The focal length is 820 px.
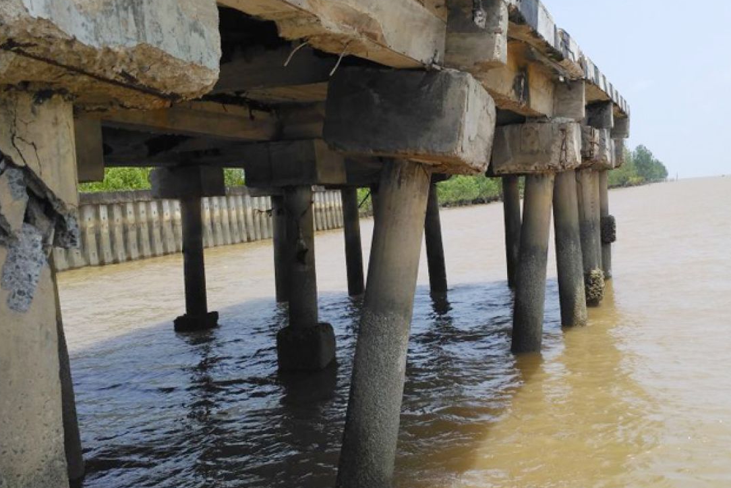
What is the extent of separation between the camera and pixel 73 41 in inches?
77.8

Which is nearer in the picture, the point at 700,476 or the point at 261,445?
the point at 700,476

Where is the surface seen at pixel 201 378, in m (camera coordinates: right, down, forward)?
(-1.49, 1.22, 7.45)

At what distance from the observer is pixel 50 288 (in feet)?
6.84

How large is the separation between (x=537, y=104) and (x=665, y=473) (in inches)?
131

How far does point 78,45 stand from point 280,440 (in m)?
3.89

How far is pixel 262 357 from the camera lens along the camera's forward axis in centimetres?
824

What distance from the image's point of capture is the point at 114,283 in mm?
16565

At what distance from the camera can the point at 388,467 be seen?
13.9ft

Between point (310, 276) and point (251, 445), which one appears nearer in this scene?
point (251, 445)

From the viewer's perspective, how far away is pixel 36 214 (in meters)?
2.10

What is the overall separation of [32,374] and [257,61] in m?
3.37

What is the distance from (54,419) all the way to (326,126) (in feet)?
8.87

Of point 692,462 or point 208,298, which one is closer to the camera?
point 692,462

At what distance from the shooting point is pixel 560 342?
321 inches

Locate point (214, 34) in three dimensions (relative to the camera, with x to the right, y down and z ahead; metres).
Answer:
(-0.46, -0.63, 2.47)

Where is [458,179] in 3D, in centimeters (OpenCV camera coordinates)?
(536, -372, 4735)

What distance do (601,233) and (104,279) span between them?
33.1 feet

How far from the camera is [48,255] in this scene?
213 cm

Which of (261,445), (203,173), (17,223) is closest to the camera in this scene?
(17,223)

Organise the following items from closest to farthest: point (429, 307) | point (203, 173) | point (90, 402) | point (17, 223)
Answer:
point (17, 223) < point (90, 402) < point (203, 173) < point (429, 307)

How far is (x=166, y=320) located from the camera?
1139cm

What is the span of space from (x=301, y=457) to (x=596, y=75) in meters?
5.62
